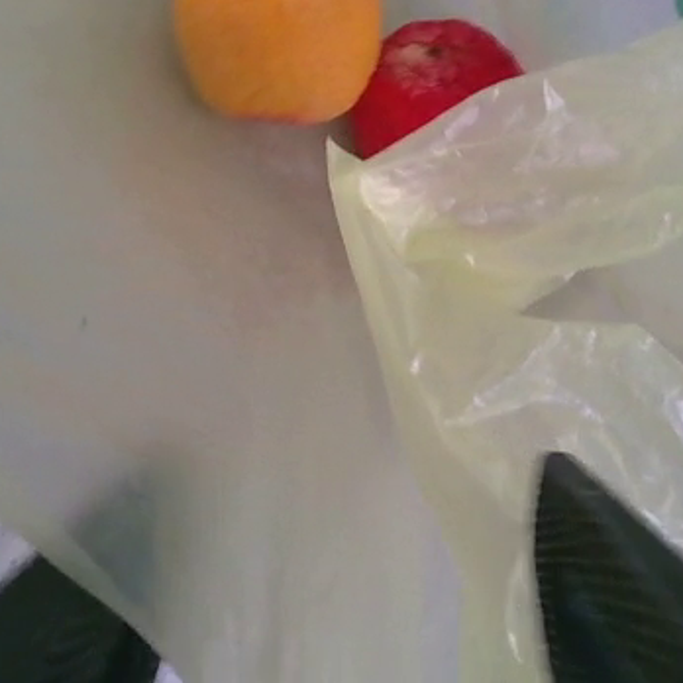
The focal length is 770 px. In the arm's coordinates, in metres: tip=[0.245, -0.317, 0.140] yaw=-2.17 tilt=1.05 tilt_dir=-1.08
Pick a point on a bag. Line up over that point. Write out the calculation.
Bag: at (14, 150)
Where the gripper would land: (27, 527)
Gap right in the image ≈ -0.019 m
Gap up in the image ≈ 0.100 m
Image right, in the arm's axes = (cos(yaw), sin(yaw)) = (cos(-2.17), sin(-2.17)) = (-0.564, -0.826)
Image up, in the arm's axes = (-sin(yaw), cos(yaw)) = (0.826, -0.564)
Move = gap right * image right + gap up * image up = -0.019 * (-0.564, -0.826) + 0.100 * (0.826, -0.564) = (0.093, -0.041) m
Goal = tip + move = (0.245, -0.317) + (0.093, -0.041) = (0.338, -0.358) m
Distance to move = sqrt(0.093^2 + (-0.041)^2) = 0.102 m
Lined up to begin with (within 0.02 m)? 0.102 >= 0.02, so no
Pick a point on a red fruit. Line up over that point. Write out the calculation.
Red fruit: at (432, 77)
Where the gripper would land: (27, 527)
Gap right in the image ≈ 0.098 m
Gap up in the image ≈ 0.143 m
Image right, in the arm's axes = (cos(yaw), sin(yaw)) = (cos(-2.17), sin(-2.17)) = (-0.564, -0.826)
Image up, in the arm's axes = (-sin(yaw), cos(yaw)) = (0.826, -0.564)
Move = gap right * image right + gap up * image up = 0.098 * (-0.564, -0.826) + 0.143 * (0.826, -0.564) = (0.063, -0.162) m
Goal = tip + move = (0.245, -0.317) + (0.063, -0.162) = (0.308, -0.479) m
Distance to move = sqrt(0.063^2 + (-0.162)^2) = 0.174 m
Lined up to begin with (within 0.02 m)? 0.174 >= 0.02, so no
